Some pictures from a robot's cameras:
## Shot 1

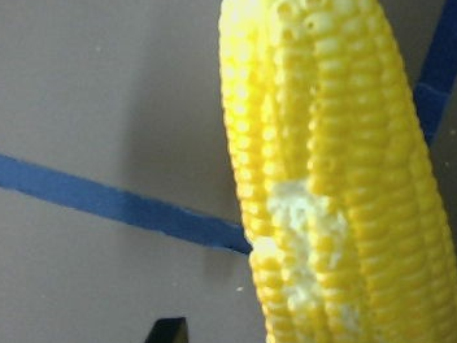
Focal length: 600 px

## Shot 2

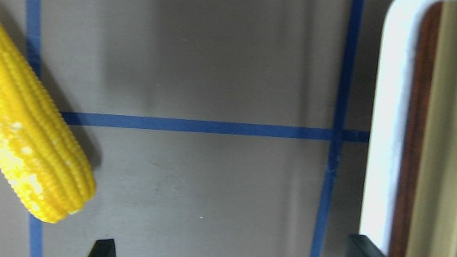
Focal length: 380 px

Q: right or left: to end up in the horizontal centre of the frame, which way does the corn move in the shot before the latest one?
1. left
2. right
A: 1
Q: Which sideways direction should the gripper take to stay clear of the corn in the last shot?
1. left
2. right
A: 2
